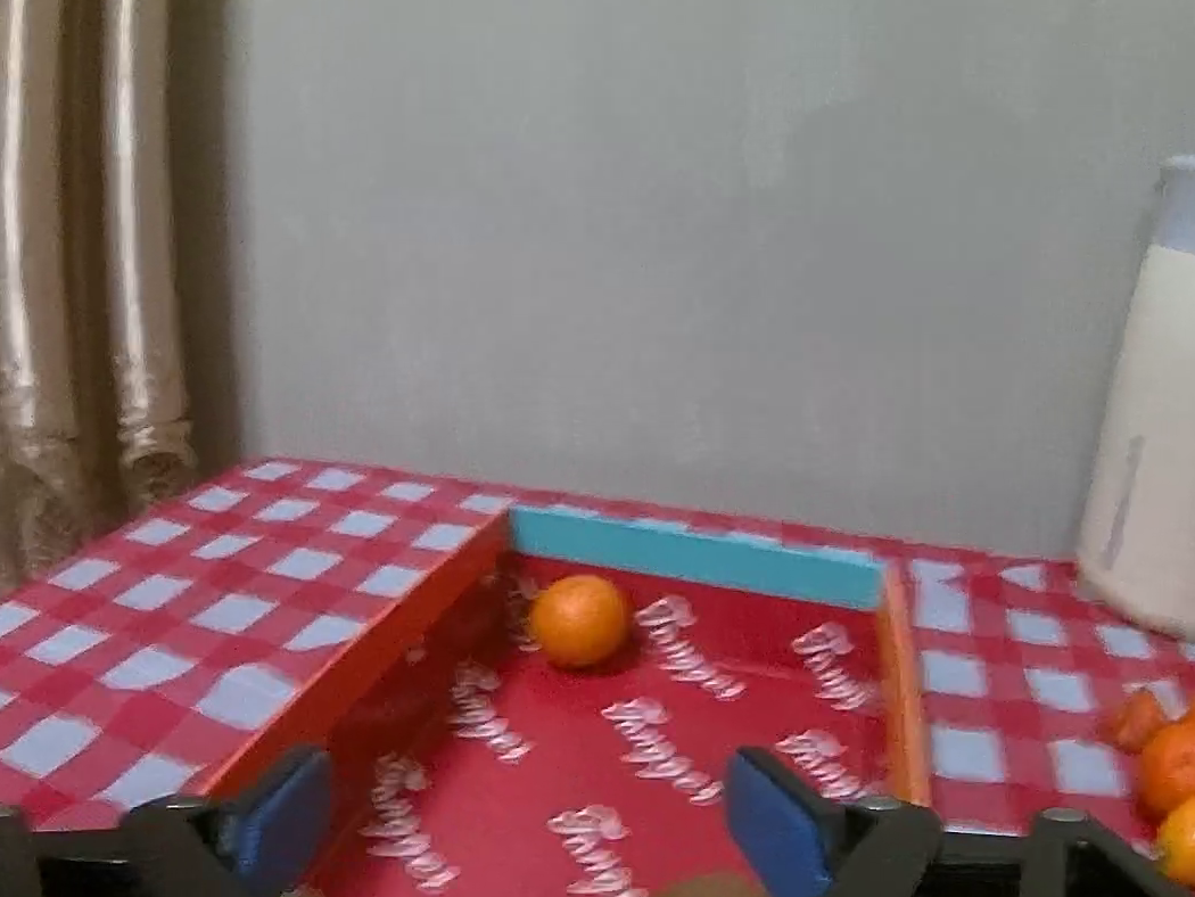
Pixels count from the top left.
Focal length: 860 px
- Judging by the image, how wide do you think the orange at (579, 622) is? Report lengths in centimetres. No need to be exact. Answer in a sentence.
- Edge to edge, the orange at (579, 622) spans 4 cm.
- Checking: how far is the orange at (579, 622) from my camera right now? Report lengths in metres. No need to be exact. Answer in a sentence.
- In this image, the depth of the orange at (579, 622) is roughly 0.33 m.
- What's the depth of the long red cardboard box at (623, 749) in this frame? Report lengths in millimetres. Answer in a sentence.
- The long red cardboard box at (623, 749) is at a depth of 300 mm.
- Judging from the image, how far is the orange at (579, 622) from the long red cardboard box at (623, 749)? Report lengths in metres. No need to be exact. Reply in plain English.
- Straight-line distance, the orange at (579, 622) to the long red cardboard box at (623, 749): 0.06 m.
